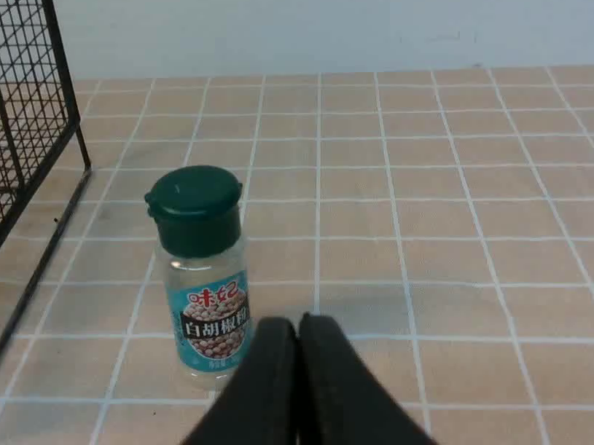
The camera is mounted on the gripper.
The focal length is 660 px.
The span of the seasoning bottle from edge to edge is 4 cm.
